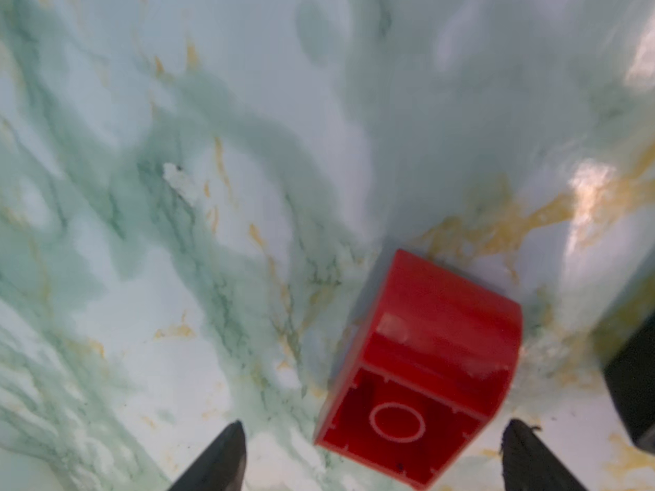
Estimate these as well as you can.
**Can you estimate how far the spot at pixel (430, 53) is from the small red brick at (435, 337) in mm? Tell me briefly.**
Around 52 millimeters.

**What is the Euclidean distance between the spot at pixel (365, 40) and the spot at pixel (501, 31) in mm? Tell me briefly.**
About 24 millimeters.

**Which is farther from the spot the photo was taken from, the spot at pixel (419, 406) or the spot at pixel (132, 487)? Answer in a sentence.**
That would be the spot at pixel (132, 487).

